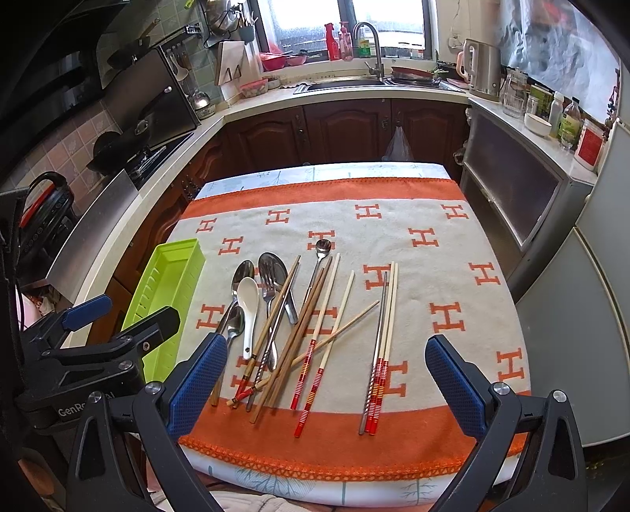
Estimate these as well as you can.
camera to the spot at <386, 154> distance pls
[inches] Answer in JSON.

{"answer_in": 39}

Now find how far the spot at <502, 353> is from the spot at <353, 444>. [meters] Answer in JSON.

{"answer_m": 0.22}

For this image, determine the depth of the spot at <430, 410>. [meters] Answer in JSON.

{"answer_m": 0.23}

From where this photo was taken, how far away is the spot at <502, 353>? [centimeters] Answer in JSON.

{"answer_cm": 25}

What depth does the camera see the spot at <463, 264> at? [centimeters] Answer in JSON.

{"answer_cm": 34}

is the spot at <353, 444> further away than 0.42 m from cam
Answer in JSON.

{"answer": false}

